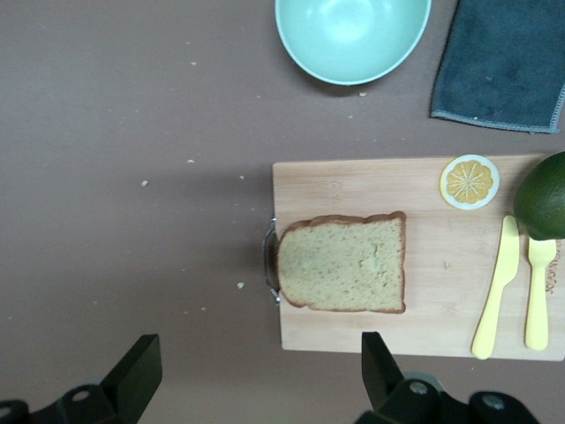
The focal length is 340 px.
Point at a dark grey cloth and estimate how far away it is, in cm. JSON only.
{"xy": [500, 74], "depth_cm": 33.6}
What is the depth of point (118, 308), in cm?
46.8
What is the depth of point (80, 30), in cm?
38.4
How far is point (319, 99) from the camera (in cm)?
36.9
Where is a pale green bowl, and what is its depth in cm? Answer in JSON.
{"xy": [346, 41], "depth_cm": 34.1}
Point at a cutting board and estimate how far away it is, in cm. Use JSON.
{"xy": [452, 243], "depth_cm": 37.6}
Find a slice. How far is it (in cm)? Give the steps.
Location: (340, 262)
Edge pixels: (278, 261), (402, 262)
Apparent size = sqrt((402 - 278)**2 + (262 - 261)**2) = 124 px
True size ~ 13.7 cm
Distance = focal length * true size / apparent size = 340 * 13.7 / 124 = 37.6 cm
